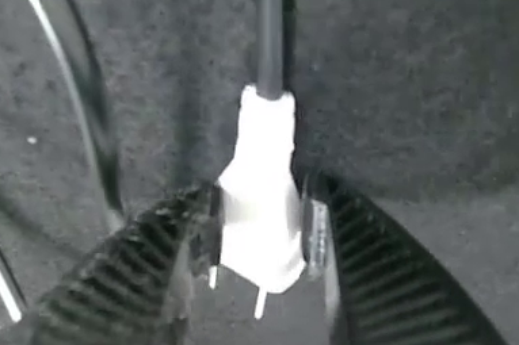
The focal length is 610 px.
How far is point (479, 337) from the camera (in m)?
0.087
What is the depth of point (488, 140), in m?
0.110
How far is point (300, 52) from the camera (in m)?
0.102
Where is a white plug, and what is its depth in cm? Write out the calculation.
Pixel: (260, 244)
Edge pixels: (224, 203), (299, 198)
Span in the image = sqrt((299 - 224)**2 + (203 - 198)**2) = 75 px
True span ~ 1.5 cm
Distance = focal length * true span / span in the image = 610 * 1.5 / 75 = 12.2 cm
